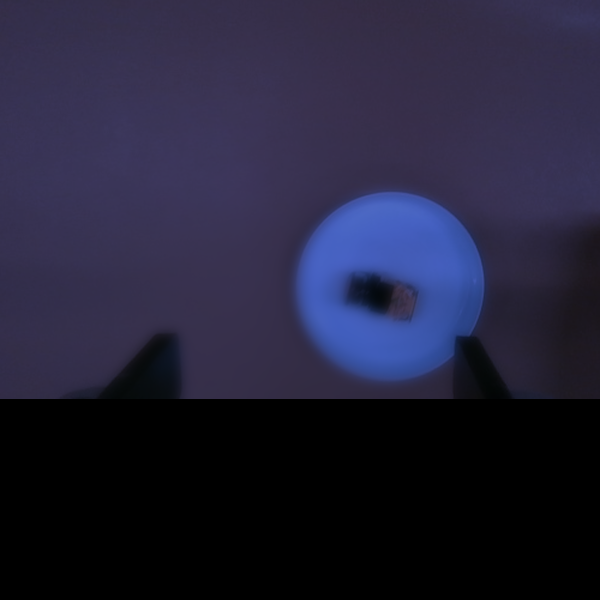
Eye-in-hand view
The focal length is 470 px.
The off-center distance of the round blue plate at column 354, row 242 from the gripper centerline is 19 millimetres to the right.
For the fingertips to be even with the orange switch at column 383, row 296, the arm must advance 278 millimetres.
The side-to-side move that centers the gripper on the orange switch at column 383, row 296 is 46 millimetres to the right.
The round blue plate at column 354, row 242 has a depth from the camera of 474 millimetres.
